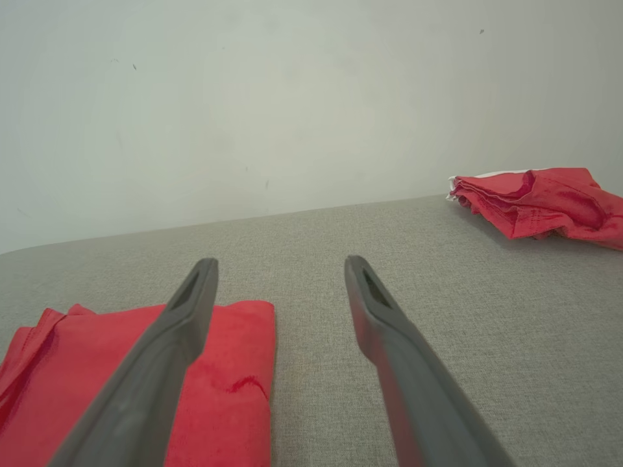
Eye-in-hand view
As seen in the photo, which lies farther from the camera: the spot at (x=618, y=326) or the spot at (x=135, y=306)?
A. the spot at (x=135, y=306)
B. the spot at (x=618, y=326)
A
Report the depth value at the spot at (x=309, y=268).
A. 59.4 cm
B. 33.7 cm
B
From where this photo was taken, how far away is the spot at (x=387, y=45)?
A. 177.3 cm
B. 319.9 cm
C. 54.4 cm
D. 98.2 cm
C
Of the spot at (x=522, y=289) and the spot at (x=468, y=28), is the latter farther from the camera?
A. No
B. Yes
B
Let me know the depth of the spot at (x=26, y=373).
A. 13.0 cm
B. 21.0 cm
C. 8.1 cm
B
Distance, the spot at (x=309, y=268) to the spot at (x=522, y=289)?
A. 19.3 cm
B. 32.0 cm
A
